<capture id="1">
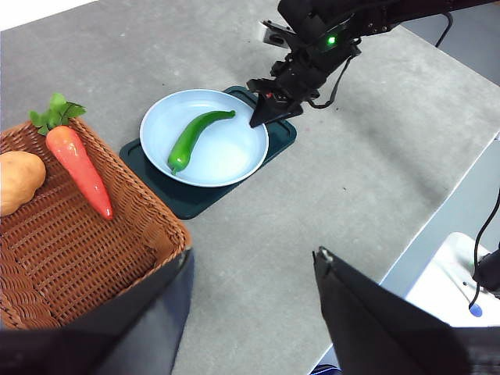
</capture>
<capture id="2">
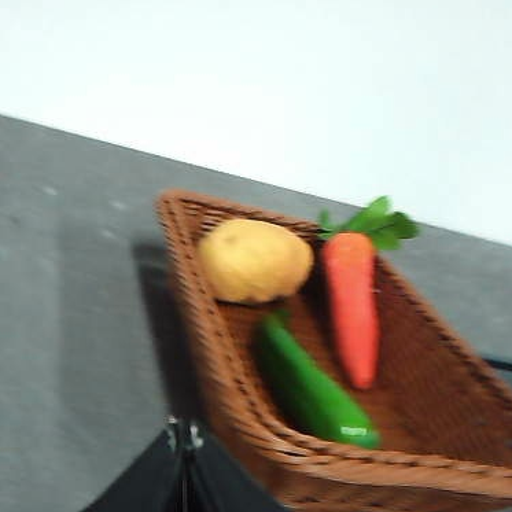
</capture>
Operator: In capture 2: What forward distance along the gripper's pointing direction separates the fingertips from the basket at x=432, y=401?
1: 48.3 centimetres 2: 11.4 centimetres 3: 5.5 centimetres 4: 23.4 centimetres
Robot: 4
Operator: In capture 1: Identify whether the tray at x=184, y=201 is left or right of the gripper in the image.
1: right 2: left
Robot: 2
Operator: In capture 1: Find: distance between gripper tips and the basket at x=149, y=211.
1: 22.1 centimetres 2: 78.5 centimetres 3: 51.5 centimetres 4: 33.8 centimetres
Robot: 4
